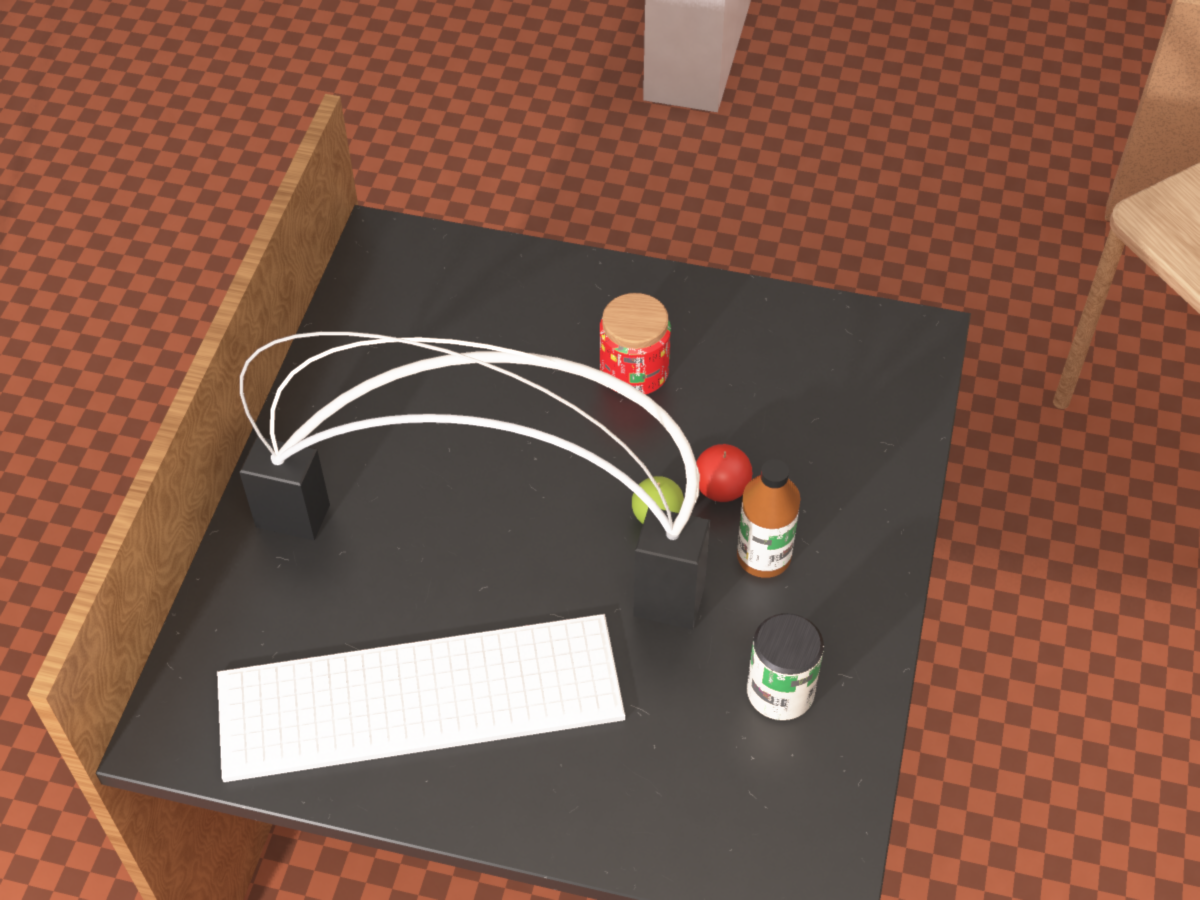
Q: Depth order question: does the can at (784, 666) come after the jar at (636, 341) going away from the camera? True or false?
A: false
Q: Which is farther from the spot the photo was taken from, the bottle at (768, 521) or the surface at (350, 61)?
A: the surface at (350, 61)
Q: How far off is the keyboard at (416, 697) from whoever took this picture (centimeters)?
A: 188 centimeters
